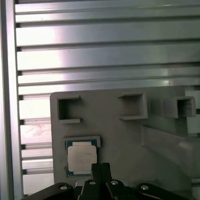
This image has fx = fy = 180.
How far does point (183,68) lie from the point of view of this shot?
29.9 centimeters.
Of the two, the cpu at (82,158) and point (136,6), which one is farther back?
Point (136,6).
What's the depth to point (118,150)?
27.7 centimeters.
